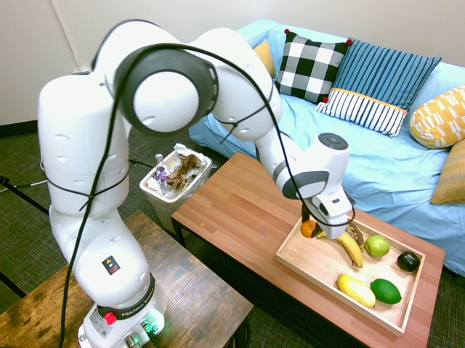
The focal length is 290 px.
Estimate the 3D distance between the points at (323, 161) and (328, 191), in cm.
10.5
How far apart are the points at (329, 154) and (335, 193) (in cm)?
13.5
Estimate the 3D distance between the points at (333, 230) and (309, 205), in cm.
11.0
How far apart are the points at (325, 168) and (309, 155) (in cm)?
4.8
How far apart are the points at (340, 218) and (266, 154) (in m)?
0.243
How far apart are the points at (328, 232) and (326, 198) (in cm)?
10.2
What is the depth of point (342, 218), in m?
0.721
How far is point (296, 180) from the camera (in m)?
0.628
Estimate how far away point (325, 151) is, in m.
0.631
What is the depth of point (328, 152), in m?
0.629
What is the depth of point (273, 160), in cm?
68.1
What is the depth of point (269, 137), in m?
0.498
